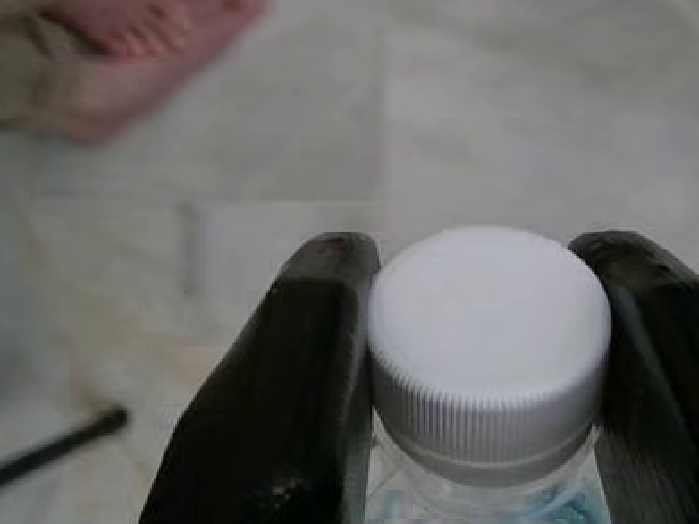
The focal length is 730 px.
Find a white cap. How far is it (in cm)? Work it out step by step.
Position in the image: (487, 328)
Edge pixels: (489, 228), (489, 487)
Apparent size = 487 − 228 = 259 px
True size ≈ 3.0 cm
Distance = focal length × true size ÷ apparent size = 730 × 3.0 ÷ 259 = 8.5 cm
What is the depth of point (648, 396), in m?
0.069
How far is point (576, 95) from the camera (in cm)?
67.0
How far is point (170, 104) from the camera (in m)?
0.755
